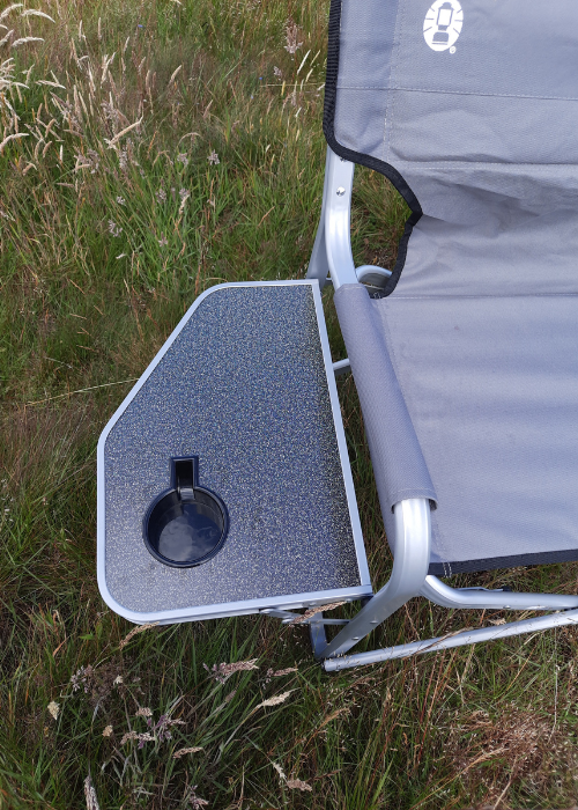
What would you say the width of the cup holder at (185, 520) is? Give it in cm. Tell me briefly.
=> The real width of the cup holder at (185, 520) is roughly 8.9 cm.
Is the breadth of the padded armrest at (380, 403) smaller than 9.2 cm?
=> yes
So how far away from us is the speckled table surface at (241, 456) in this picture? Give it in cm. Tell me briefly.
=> The distance from the camera to the speckled table surface at (241, 456) is 81.8 cm.
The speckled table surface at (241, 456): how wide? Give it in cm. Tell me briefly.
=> To fit around the speckled table surface at (241, 456), the fingers should spread 26.7 cm.
